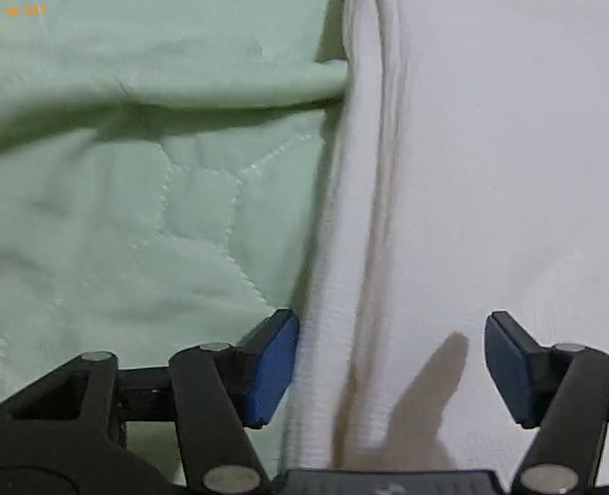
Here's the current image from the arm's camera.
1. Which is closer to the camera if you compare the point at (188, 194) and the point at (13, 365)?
the point at (13, 365)
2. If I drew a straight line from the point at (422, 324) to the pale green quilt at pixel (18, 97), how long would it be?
about 13.7 cm
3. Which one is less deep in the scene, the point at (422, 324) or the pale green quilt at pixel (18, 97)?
the pale green quilt at pixel (18, 97)
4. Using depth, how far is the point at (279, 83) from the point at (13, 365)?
about 12.4 cm
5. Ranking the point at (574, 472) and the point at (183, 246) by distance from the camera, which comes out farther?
the point at (183, 246)
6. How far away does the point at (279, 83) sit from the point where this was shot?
about 17.4 cm
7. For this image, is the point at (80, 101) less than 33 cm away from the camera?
yes
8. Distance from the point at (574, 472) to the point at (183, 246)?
about 13.2 cm
